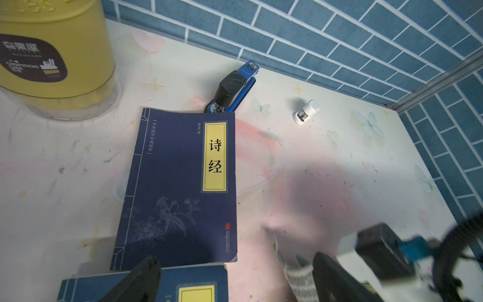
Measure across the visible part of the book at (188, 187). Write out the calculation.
Real size ~ 12.5 cm
Endpoints: (126, 189), (235, 187)
Size in the image = sqrt((235 - 126)**2 + (189 - 187)**2) = 109 px
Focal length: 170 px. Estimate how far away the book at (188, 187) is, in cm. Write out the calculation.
Distance from the camera = focal length * real size / size in the image = 170 * 12.5 / 109 = 19.5 cm
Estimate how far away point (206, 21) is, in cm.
33.1
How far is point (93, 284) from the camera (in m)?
0.131
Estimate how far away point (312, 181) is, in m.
0.311
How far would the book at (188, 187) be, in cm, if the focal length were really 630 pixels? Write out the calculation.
Distance from the camera = focal length * real size / size in the image = 630 * 12.5 / 109 = 72.2 cm
